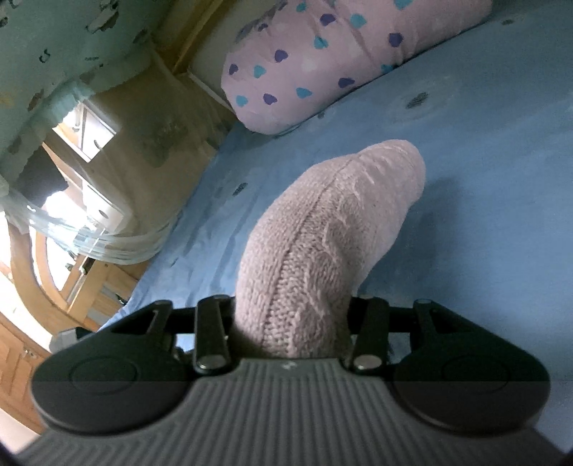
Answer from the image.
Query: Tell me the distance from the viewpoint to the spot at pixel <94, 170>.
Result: about 0.914 m
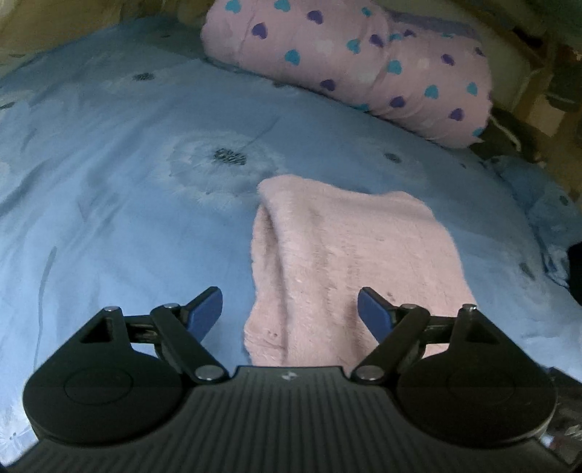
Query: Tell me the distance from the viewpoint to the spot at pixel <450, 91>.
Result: about 0.585 m
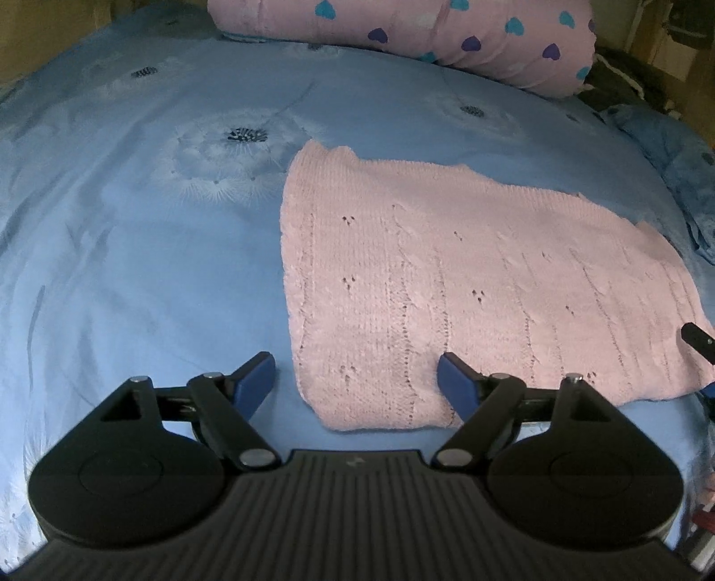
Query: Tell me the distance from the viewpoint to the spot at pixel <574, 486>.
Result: about 0.044 m
